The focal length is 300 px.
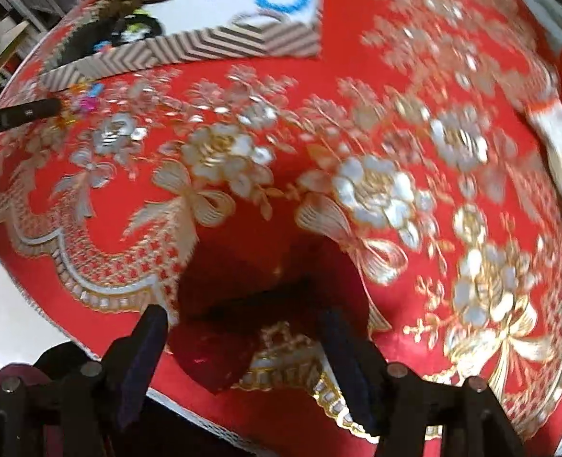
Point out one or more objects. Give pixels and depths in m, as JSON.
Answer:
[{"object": "dark red scrunchie", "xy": [216, 353], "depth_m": 0.143}, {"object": "tray", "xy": [207, 41], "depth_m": 0.200}]

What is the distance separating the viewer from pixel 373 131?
0.183 m

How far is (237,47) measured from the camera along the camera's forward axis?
20.5 cm

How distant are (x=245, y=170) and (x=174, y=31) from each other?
0.209 meters

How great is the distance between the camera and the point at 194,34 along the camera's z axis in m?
0.191

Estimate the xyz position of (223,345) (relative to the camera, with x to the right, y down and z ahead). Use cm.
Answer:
(-2.9, 6.2, 14.5)

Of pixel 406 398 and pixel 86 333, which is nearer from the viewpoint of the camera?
pixel 406 398

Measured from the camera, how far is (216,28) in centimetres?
18.5

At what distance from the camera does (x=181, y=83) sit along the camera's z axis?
22.1 centimetres

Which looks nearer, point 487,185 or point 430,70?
point 487,185

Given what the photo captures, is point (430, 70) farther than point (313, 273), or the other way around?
point (430, 70)

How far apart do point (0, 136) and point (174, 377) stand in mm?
430

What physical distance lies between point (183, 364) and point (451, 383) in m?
0.155

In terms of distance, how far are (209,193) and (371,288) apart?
114 millimetres

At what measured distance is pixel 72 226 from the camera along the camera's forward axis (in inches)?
7.50

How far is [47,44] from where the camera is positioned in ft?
1.129

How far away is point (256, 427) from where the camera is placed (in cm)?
13.6

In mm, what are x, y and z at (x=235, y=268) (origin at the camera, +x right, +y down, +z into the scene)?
(-26, 23, 165)
